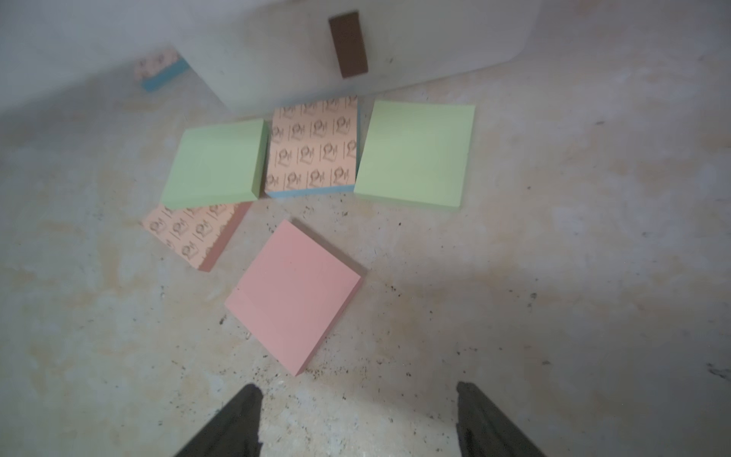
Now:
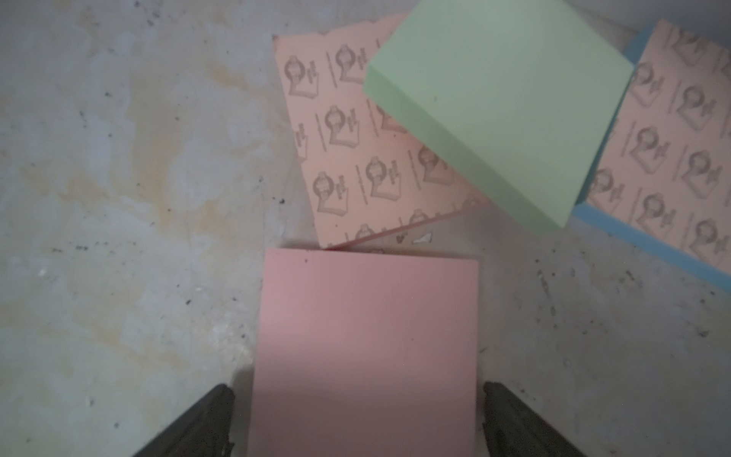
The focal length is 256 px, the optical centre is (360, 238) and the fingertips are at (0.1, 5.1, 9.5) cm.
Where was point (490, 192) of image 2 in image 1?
[233, 201]
